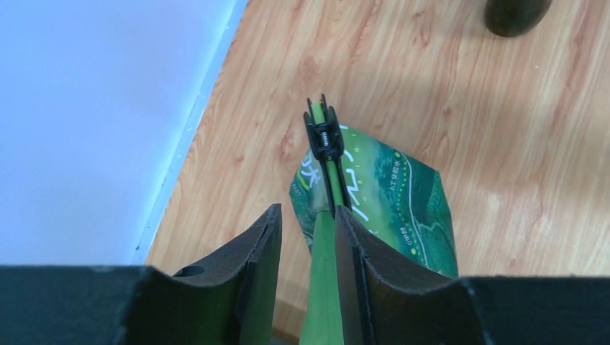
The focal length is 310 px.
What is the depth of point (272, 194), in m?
0.418
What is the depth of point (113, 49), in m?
0.361
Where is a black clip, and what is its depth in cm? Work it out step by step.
Location: (324, 136)
Edges: (315, 159), (343, 151)
Span in the image = sqrt((343 - 315)^2 + (159 - 151)^2) = 29 px
Real span: about 1.9 cm
Depth = focal length * real span / span in the image = 310 * 1.9 / 29 = 20.3 cm
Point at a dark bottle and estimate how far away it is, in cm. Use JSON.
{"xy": [513, 16], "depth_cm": 34.2}
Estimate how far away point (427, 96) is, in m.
0.385
